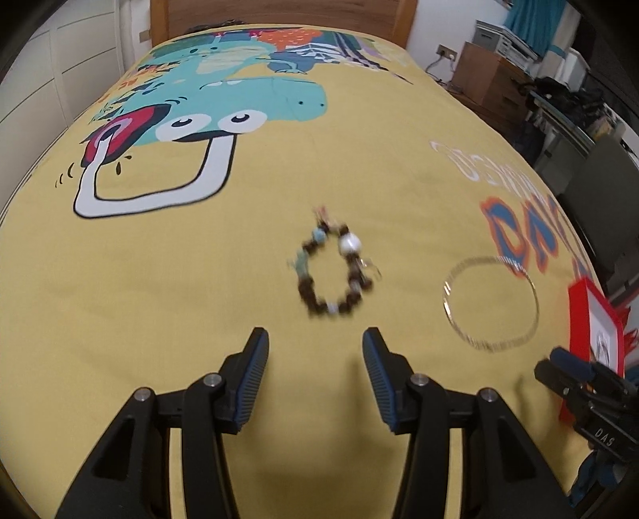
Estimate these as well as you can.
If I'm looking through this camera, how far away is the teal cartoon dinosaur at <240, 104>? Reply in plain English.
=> Estimated at 312 millimetres.
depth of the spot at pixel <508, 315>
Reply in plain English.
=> About 177 millimetres from the camera.
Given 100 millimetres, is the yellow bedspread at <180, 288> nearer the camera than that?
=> Nope
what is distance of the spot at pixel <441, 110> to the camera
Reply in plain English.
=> About 462 millimetres.
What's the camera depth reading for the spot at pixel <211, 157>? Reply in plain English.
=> The spot at pixel <211, 157> sits about 229 millimetres away.
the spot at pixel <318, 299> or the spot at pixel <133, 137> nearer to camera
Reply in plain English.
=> The nearer one is the spot at pixel <318, 299>.
